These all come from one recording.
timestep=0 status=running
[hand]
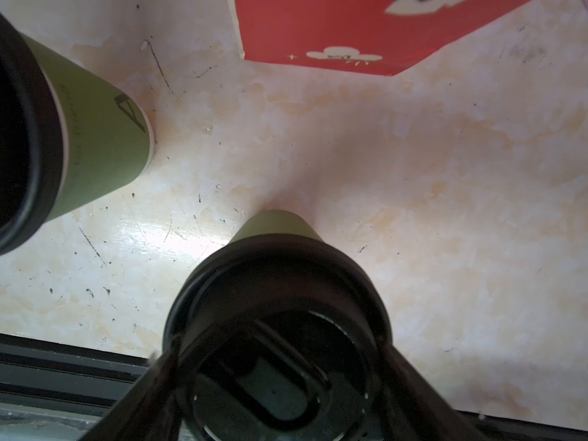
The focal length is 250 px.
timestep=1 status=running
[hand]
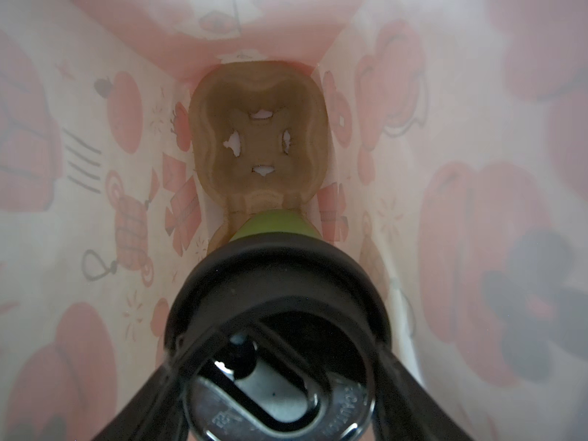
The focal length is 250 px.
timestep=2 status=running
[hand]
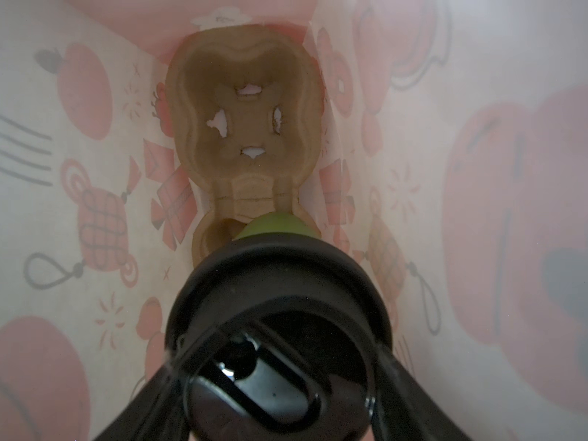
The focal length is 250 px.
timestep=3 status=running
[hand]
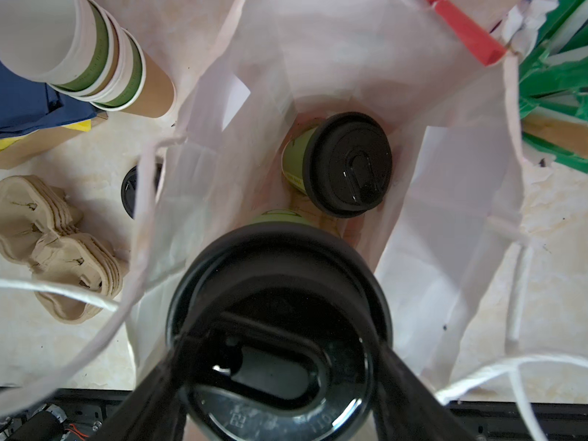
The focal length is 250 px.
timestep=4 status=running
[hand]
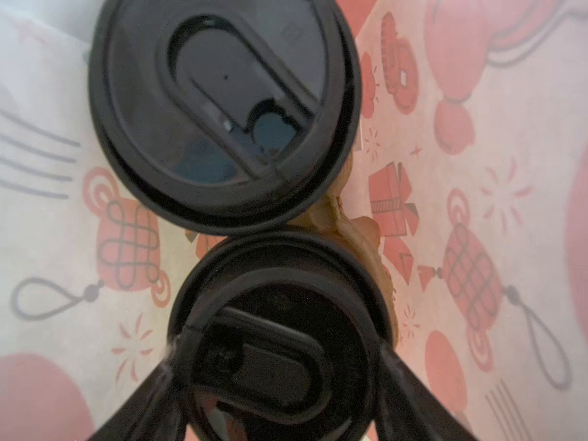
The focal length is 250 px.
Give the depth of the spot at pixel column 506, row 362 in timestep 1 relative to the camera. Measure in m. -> 0.066 meters.
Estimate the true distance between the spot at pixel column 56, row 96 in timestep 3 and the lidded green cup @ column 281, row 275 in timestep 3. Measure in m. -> 0.411 meters.
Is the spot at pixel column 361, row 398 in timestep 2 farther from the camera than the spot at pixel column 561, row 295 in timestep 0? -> Nope.
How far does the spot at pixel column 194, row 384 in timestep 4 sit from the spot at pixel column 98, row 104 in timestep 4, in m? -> 0.078 meters.
